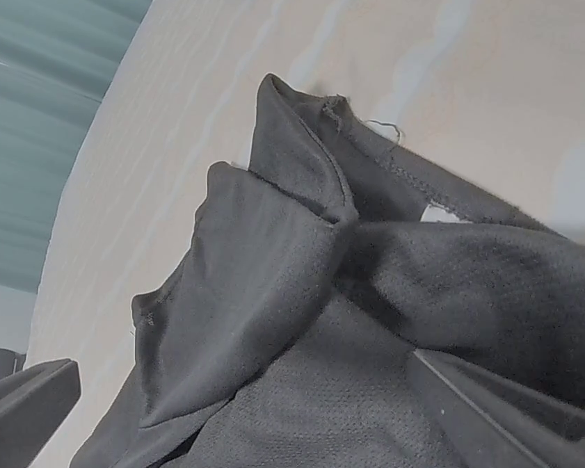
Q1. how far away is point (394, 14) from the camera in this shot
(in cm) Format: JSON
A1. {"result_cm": 14.7}

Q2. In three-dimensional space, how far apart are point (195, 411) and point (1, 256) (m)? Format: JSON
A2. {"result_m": 2.450}

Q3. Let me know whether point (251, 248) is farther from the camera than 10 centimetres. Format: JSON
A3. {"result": true}

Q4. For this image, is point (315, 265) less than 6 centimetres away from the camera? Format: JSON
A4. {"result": false}

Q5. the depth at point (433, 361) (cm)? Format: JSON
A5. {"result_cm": 9.1}

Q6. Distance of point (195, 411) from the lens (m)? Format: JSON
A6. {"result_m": 0.159}

